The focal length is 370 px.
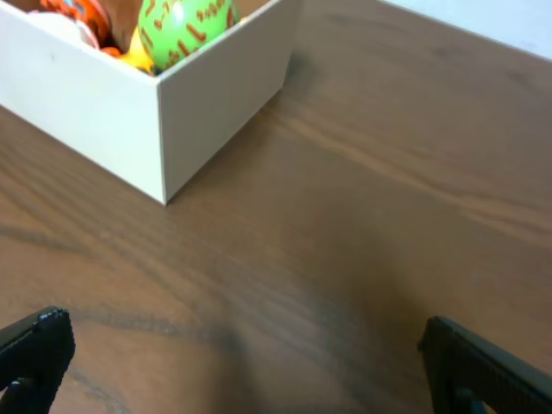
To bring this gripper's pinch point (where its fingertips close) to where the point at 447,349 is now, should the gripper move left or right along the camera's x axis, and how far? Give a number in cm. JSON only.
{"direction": "right", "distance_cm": 4.8}

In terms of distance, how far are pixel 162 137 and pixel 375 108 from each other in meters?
0.241

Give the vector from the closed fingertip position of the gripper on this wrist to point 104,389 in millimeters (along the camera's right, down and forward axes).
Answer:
(-79, 59, 88)

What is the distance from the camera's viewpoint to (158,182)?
0.240 metres

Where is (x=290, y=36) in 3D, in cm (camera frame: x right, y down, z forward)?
(1.2, -14.3, 31.3)

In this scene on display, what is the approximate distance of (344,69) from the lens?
0.412 meters

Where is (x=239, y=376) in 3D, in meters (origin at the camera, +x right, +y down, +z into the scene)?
(-0.020, 0.092, 0.202)

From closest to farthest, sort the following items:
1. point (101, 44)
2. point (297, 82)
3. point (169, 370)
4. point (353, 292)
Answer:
point (169, 370)
point (353, 292)
point (101, 44)
point (297, 82)

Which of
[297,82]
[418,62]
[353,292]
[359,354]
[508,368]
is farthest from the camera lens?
[418,62]

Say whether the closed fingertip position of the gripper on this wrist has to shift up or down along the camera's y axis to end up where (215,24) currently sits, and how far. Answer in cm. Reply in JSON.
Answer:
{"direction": "up", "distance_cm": 14.2}

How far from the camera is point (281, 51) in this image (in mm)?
315

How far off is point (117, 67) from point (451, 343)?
0.184 metres

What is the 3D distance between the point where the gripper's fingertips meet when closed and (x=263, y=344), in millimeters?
128

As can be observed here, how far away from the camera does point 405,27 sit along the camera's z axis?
1.647ft

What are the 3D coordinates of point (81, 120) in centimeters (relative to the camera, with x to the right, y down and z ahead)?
(-12.9, -5.7, 23.5)

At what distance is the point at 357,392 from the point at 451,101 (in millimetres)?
327

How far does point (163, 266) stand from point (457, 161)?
0.276 m

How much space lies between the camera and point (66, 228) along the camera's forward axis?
0.758 ft

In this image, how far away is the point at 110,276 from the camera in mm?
219

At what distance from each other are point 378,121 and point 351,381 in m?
0.243

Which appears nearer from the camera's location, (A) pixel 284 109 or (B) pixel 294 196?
(B) pixel 294 196

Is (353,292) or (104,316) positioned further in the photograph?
(353,292)

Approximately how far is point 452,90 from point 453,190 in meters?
0.157

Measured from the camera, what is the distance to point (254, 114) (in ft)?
1.104

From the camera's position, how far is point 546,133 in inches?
16.09

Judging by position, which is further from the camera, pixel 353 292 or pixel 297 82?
pixel 297 82

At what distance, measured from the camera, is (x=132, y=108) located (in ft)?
0.655
